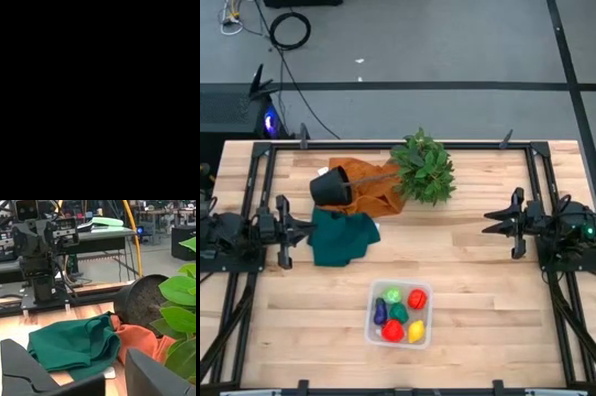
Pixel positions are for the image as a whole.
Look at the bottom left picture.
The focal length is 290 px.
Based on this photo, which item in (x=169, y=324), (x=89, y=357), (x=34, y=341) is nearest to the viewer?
(x=169, y=324)

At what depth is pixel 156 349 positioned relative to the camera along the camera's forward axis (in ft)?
1.430

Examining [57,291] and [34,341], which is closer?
[34,341]

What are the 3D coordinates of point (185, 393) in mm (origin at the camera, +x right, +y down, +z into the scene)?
(21, 23, 71)

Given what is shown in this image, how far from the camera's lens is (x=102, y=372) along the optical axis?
8.2 centimetres

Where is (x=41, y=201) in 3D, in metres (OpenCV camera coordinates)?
(-0.115, -0.196, 0.598)

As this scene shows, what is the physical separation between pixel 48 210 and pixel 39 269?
158 mm

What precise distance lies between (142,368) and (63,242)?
1.792 feet

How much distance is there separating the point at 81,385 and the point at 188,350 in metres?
0.207

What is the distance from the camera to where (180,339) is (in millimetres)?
276

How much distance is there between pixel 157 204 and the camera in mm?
5006

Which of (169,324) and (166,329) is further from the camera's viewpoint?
(166,329)

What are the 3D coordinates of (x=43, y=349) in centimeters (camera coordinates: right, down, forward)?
(-9.4, 8.9, 49.1)

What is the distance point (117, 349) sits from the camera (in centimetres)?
46.1

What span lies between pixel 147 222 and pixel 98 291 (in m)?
4.464

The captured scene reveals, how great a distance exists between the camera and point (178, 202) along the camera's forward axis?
478.0cm

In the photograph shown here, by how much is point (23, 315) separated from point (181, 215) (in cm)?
448.3

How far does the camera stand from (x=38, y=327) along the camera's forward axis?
0.655 meters

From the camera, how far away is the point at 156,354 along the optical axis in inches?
16.77

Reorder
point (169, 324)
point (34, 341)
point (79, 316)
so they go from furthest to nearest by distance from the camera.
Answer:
1. point (79, 316)
2. point (34, 341)
3. point (169, 324)

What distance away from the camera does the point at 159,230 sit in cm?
503.7

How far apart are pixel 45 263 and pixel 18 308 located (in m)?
0.139
